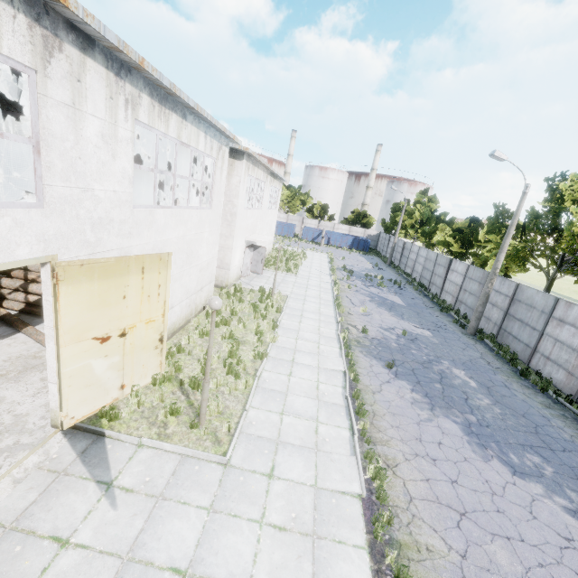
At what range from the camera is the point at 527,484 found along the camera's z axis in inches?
292

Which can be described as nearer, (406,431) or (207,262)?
(406,431)

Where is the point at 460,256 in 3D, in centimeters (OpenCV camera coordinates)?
(1904, -357, 3216)

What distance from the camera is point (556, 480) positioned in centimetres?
772

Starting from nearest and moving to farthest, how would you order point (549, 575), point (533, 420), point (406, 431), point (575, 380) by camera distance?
1. point (549, 575)
2. point (406, 431)
3. point (533, 420)
4. point (575, 380)

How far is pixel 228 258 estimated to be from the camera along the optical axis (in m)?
17.4

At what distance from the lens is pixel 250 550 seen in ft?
16.3

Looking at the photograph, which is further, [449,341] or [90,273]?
[449,341]

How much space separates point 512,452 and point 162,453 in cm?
968

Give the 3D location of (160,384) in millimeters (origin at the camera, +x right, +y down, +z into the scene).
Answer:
(-3757, 2782, 8438)

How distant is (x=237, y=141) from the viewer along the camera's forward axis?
1299 cm

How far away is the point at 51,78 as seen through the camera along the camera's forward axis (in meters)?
4.72

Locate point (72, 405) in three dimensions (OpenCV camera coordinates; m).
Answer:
(-4.82, 2.61, 6.44)

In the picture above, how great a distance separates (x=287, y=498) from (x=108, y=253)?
22.1ft

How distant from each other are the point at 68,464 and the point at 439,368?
1318 cm

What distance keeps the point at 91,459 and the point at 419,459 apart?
7.76 m

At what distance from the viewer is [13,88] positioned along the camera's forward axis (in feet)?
43.7

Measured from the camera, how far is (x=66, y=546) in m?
4.57

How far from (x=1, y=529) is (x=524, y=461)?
1186 centimetres

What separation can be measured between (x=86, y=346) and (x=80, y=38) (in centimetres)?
585

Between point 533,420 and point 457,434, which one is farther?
point 533,420

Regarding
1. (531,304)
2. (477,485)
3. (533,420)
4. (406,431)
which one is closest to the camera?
(477,485)

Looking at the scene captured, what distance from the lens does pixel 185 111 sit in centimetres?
897
